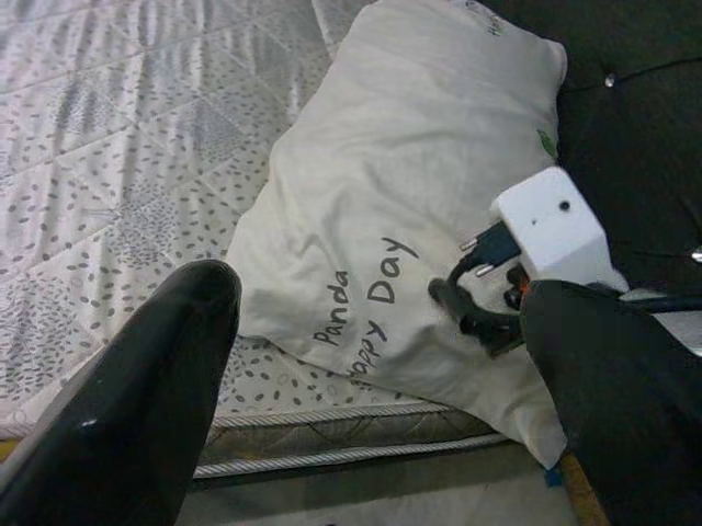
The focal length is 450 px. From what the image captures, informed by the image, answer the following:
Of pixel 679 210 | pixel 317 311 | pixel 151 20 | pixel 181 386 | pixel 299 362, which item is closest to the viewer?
pixel 181 386

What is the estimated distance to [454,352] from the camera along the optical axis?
1.236 ft

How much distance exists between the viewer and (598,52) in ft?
1.968

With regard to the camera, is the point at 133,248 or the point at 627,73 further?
the point at 627,73

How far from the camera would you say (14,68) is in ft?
1.625

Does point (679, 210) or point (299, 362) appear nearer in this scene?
point (299, 362)

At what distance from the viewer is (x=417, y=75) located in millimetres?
476

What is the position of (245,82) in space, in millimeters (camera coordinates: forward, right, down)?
(609, -153, -246)

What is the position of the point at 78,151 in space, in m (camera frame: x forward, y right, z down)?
(0.467, -0.293, -0.116)

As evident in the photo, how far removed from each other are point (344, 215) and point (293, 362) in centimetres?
15.5

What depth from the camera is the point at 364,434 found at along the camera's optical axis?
1.446 feet

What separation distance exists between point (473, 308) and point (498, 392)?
0.415 feet

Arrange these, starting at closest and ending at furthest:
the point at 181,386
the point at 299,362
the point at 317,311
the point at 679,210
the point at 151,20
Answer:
the point at 181,386, the point at 317,311, the point at 299,362, the point at 679,210, the point at 151,20

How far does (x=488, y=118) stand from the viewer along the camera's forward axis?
0.461m

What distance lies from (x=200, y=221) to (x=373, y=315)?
22.3 centimetres

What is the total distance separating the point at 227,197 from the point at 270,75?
238mm

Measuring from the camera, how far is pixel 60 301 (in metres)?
0.386

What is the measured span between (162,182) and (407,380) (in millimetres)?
331

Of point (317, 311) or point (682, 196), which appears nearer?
point (317, 311)

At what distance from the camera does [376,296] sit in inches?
14.51

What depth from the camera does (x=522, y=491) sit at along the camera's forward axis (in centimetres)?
86.9

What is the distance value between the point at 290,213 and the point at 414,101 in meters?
0.177

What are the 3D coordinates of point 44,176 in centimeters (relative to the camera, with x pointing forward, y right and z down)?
(44.0, -31.0, -8.5)
